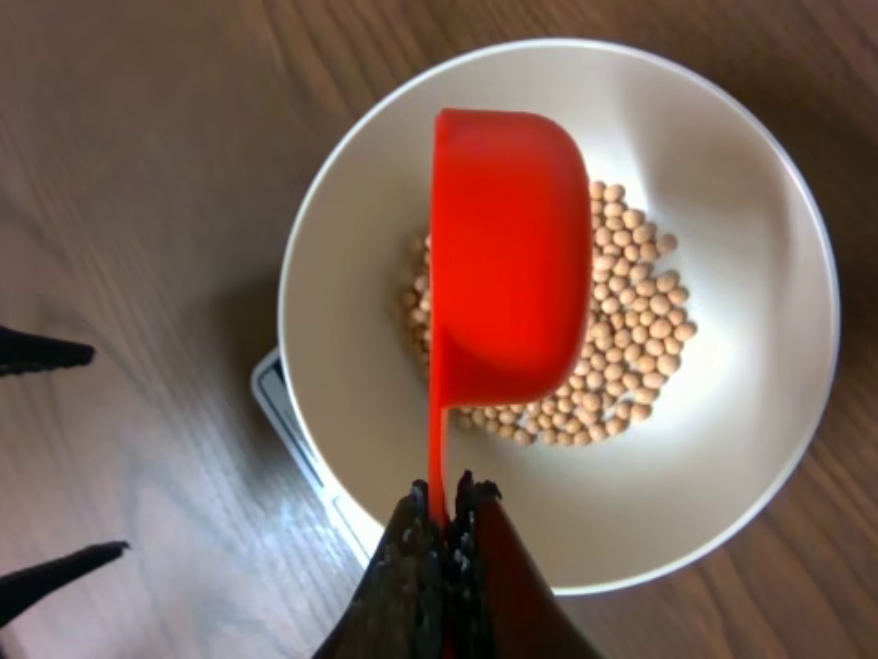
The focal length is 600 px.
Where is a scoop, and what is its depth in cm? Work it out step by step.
Pixel: (513, 213)
Edge pixels: (431, 317), (585, 318)
Span in pixels = √((585 - 431)² + (318 - 317)²) = 154 px
True span ≈ 2.6 cm
Depth = focal length × true span / span in pixels = 600 × 2.6 / 154 = 10.1 cm
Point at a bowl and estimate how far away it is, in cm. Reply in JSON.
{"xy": [626, 504], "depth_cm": 20.2}
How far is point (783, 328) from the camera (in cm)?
17.0
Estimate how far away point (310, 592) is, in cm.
31.6
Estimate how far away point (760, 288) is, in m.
0.183
